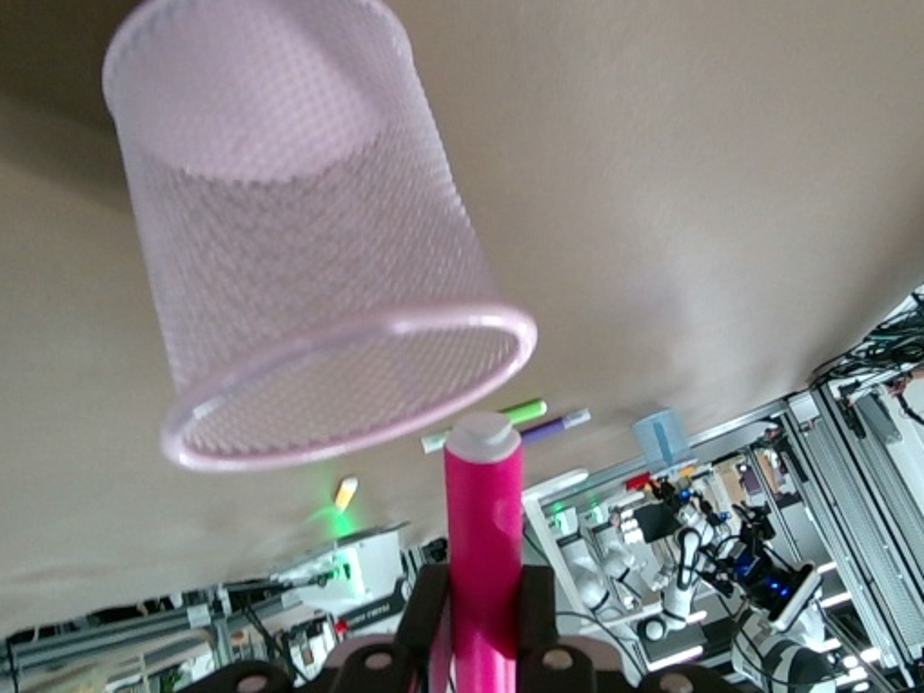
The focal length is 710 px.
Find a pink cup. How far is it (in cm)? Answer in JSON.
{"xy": [296, 205], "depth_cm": 13.7}
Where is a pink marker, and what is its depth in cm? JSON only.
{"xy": [481, 588], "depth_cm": 14.4}
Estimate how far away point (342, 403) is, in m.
0.203
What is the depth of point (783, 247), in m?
0.547
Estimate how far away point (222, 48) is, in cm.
15.0
